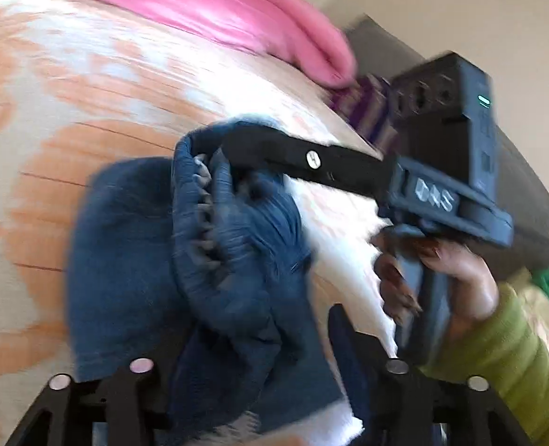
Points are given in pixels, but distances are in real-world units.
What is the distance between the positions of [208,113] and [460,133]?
0.326 m

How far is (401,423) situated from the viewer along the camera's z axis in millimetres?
49

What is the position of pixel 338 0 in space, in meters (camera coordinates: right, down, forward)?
(0.643, -2.256, 2.219)

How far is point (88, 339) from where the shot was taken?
0.115 meters

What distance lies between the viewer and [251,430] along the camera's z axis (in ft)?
0.493

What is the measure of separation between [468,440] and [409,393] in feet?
0.074

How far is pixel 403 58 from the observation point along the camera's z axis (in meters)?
1.548

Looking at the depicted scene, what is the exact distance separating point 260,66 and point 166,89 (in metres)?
0.563

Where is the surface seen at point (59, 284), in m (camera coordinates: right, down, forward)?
(-0.127, 0.034, 0.133)

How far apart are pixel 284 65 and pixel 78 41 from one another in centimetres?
94.8

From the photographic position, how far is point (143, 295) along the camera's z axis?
13.3 cm

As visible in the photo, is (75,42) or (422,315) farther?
(75,42)

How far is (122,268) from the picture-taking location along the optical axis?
0.138 m

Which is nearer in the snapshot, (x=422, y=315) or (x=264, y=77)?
(x=422, y=315)

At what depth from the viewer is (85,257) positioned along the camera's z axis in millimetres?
138

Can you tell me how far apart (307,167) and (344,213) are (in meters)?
0.356

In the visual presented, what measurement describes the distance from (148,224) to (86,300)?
0.056 m

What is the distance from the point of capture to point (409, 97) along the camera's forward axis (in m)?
0.188

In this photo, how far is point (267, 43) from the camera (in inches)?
35.68

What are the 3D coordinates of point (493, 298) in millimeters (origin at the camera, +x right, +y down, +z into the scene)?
(153, 50, 153)

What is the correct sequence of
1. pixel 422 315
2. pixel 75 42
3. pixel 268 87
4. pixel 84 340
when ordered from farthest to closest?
pixel 268 87
pixel 75 42
pixel 422 315
pixel 84 340

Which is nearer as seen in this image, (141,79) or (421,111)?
(421,111)

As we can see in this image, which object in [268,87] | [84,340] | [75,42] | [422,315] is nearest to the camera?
[84,340]
